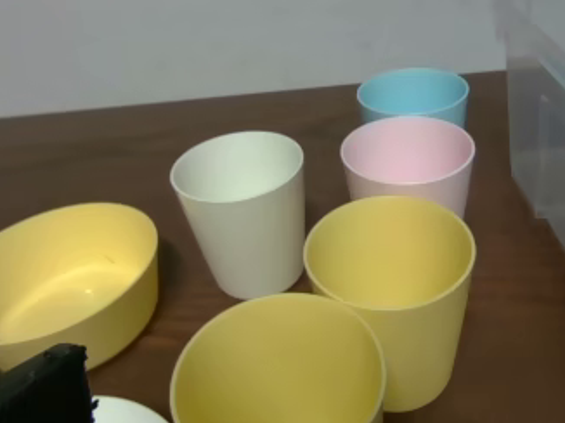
Query: How far forward until the jaws are level with the pink cup near (406,153)? In cm, please. No need to be exact.
Result: 25
Query: How far across, left or right, is the pink cup near (406,153) from the jaws? In cm, please. No need to be exact. Use signs: + is right.
Result: 4
Query: How much reach is still needed along the approach axis to get level with the bowl near (52,285)? In cm, please. No need to be exact.
Result: 23
Query: How much lateral travel brings the tool tip in line with the bowl near (52,285)? In cm, please. No need to be exact. Count right as positive.
Result: -19
Query: right of the claw: the yellow cup near (390,245)?
Result: yes
Query: Along the approach vector, what's the offset from the TCP to the yellow cup near (390,245)? In cm, please. No need to be exact.
Result: 18
